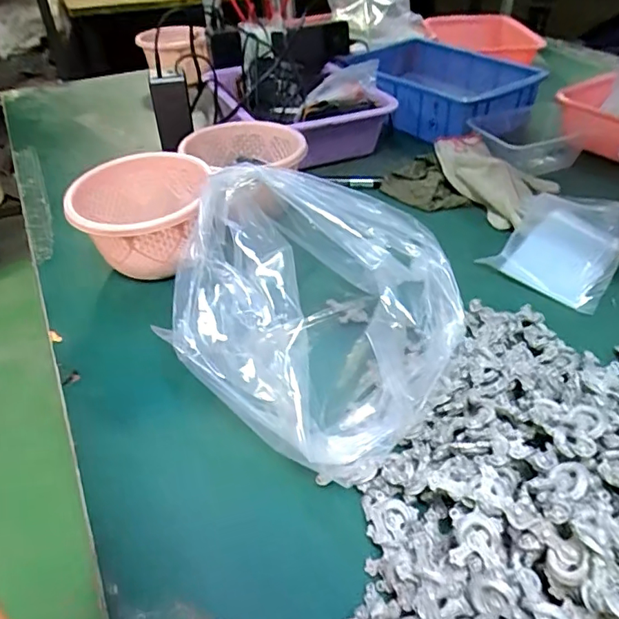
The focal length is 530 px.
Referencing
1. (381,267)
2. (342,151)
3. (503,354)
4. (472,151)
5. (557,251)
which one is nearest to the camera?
(381,267)

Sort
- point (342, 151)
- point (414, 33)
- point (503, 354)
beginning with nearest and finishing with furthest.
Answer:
point (503, 354)
point (342, 151)
point (414, 33)

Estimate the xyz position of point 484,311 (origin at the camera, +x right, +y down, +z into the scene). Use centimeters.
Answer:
(16.0, 0.2, 48.0)

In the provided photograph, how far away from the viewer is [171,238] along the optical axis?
19.99 inches

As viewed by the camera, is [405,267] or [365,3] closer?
[405,267]

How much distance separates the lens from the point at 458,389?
39.6 cm

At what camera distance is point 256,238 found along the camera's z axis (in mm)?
373

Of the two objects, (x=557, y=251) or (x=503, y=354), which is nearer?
(x=503, y=354)

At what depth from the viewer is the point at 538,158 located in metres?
0.712

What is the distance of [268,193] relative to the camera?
389mm

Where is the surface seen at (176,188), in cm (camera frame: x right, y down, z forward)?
(-15.2, -13.8, 59.8)

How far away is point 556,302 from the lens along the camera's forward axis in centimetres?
50.6

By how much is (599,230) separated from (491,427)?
1.099ft

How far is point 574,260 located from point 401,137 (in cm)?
39.4

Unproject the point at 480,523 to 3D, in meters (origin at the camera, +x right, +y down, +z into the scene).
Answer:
(0.093, 0.116, 0.286)

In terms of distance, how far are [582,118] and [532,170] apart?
10.9 centimetres

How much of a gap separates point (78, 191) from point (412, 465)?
43.9cm

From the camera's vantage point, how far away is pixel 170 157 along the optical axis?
0.580m

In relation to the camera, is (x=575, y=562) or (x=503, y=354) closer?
(x=575, y=562)

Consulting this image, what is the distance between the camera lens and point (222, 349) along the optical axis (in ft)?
1.229

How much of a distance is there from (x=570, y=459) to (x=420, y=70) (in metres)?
0.839

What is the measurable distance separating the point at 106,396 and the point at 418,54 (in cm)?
81.4

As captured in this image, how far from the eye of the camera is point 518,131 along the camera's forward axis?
2.742 ft
